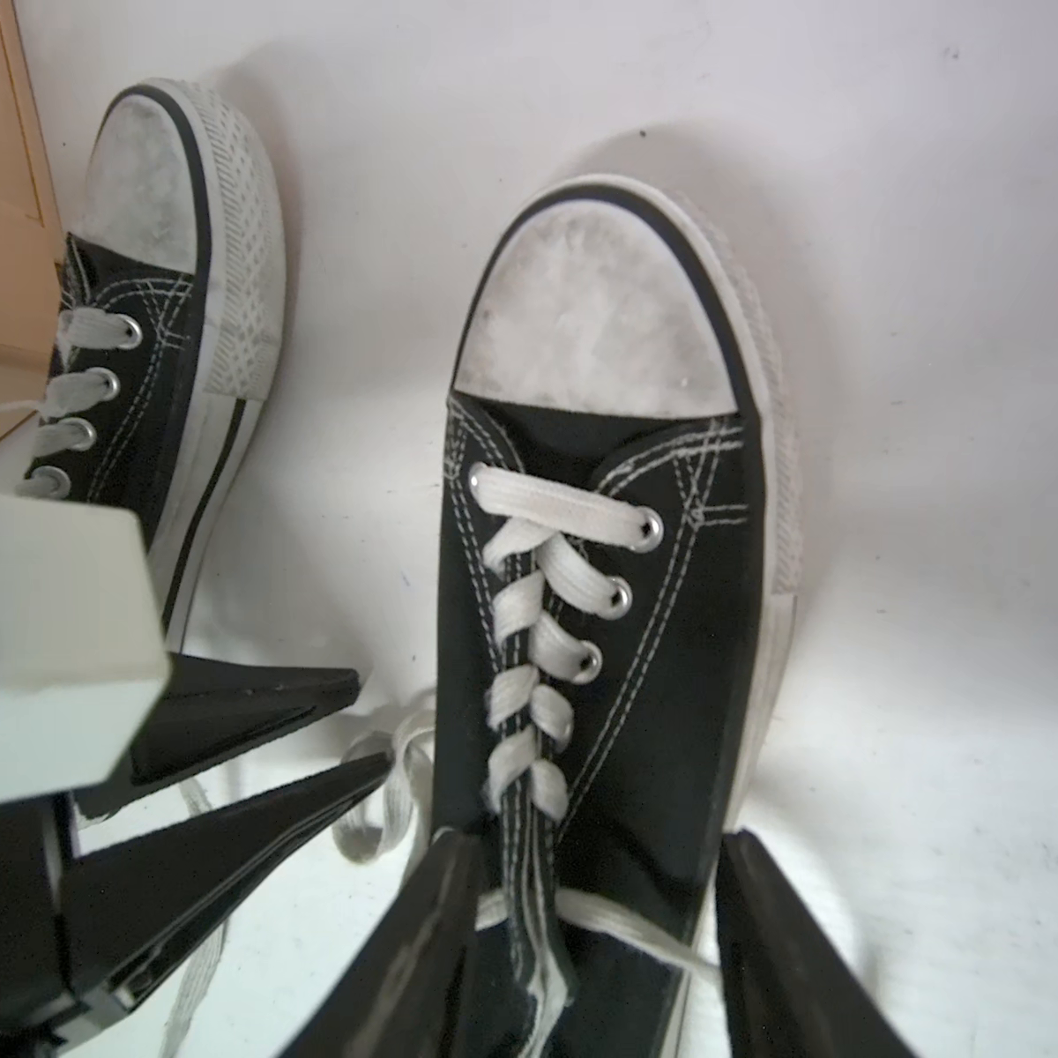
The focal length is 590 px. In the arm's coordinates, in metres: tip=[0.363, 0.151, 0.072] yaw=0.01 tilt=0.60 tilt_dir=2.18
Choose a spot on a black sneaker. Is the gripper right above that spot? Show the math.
Black sneaker: pixel (622, 545)
Going straight down, the gripper lands at: (638, 792)
Error right in the image: about -0.003 m
Error up in the image: about 0.048 m
Image right, in the arm's axes = (cos(yaw), sin(yaw)) = (cos(0.01), sin(0.01)) = (1.000, 0.010)
Image up, in the arm's axes = (-sin(yaw), cos(yaw)) = (-0.010, 1.000)
Move = error right * image right + error up * image up = -0.003 * (1.000, 0.010) + 0.048 * (-0.010, 1.000) = (-0.003, 0.048) m
New position = tip + move = (0.363, 0.151) + (-0.003, 0.048) = (0.360, 0.199) m
Distance to move = sqrt((-0.003)^2 + 0.048^2) = 0.048 m
Lined up (within 0.02 m)? 0.048 >= 0.02, so no
